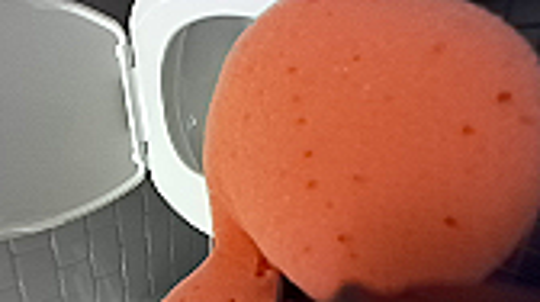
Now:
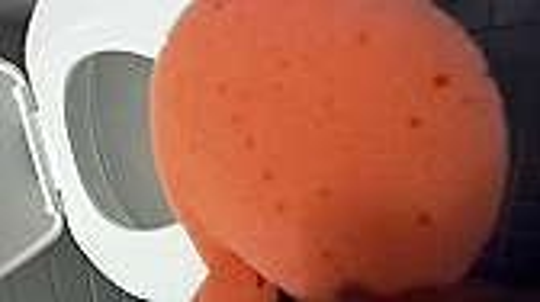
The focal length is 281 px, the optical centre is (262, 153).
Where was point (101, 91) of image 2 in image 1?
[189, 55]
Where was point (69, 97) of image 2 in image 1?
[166, 58]
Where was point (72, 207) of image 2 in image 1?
[155, 156]
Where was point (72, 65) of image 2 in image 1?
[177, 28]
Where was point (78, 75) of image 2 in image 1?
[179, 39]
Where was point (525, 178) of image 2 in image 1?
out of view
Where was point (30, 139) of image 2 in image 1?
[126, 93]
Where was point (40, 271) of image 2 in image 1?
[108, 215]
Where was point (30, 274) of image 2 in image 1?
[100, 216]
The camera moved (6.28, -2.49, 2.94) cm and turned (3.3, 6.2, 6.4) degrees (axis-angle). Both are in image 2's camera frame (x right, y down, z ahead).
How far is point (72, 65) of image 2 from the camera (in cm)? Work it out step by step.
In image 1: (177, 28)
Lens distortion: small
Corrected for the turn = (177, 28) rotated by (-3.3, -6.2, -6.4) degrees = (132, 54)
Disparity in x = 132 − 72 = 60 px
Pixels from centre = 132 − 262 = -130 px
Depth = (focal length × move right − pixels from centre × move ahead) ÷ disparity = (281 × 6.28 − (-130) × 2.94) ÷ 60 = (1764.68 − (-382.2)) ÷ 60 = 2146.88 ÷ 60 = 35.8 cm
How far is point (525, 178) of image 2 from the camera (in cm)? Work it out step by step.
In image 1: out of view, so can't triangulate
Depth by eye ≈ 41.8 cm
